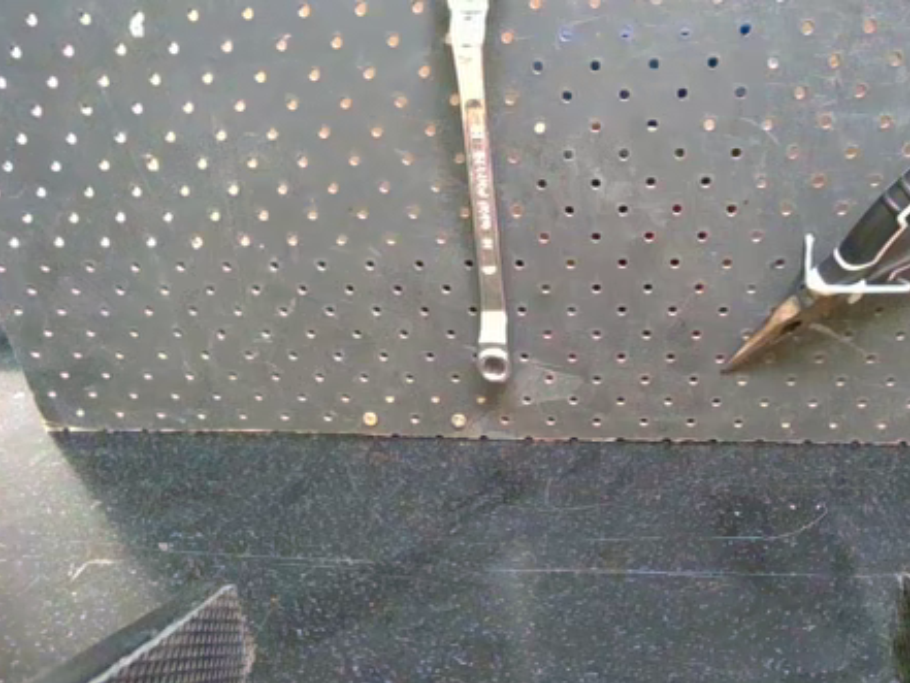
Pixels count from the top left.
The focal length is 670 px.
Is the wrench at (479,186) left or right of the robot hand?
Left

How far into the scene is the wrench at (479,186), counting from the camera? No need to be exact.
320 millimeters

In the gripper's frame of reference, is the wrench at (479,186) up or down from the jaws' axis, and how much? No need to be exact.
Up by 11 millimeters

